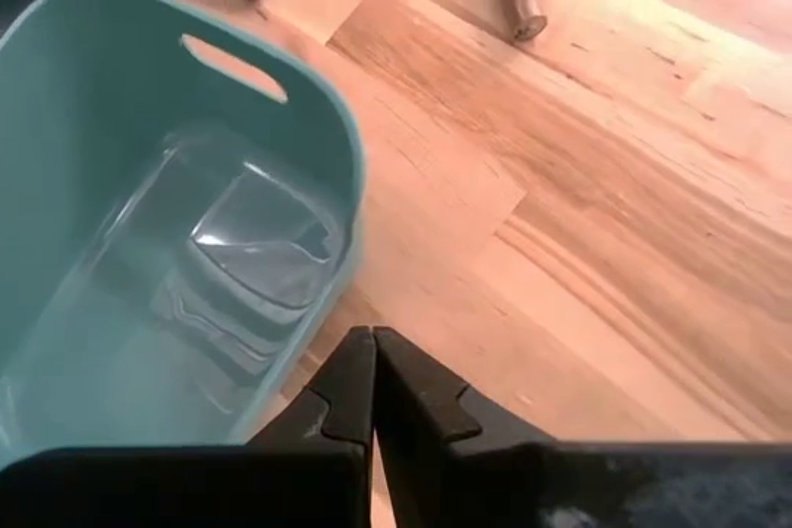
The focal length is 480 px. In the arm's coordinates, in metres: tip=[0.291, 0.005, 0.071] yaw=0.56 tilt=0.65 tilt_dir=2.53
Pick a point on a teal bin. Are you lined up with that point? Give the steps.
Teal bin: at (106, 242)
Going straight down, the gripper lands at: (418, 359)
Error right in the picture ≈ -0.145 m
Error up in the picture ≈ 0.055 m
Picture right, in the arm's axes = (cos(yaw), sin(yaw)) = (cos(0.56), sin(0.56)) = (0.847, 0.531)
Picture up, in the arm's axes = (-sin(yaw), cos(yaw)) = (-0.531, 0.847)
Move = error right × picture right + error up × picture up = -0.145 × (0.847, 0.531) + 0.055 × (-0.531, 0.847) = (-0.152, -0.030) m
Goal = tip + move = (0.291, 0.005) + (-0.152, -0.030) = (0.139, -0.025) m
Length of the move = √((-0.152)² + (-0.030)²) = 0.155 m
Lined up (within 0.02 m)? 0.155 ≥ 0.02, so no
